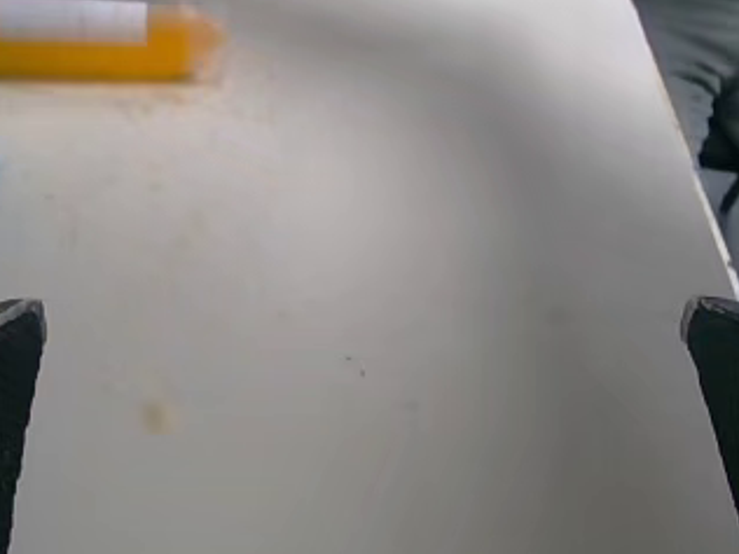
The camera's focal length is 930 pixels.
Is point (394, 489) further away from the camera than point (464, 347)? Nope.
How much farther off is point (599, 24) than point (401, 213)? Answer in centimetres. About 15.0 cm further away.
I want to know how far point (202, 61) is from the camera. Answer in centimetres. About 35.0 cm from the camera.
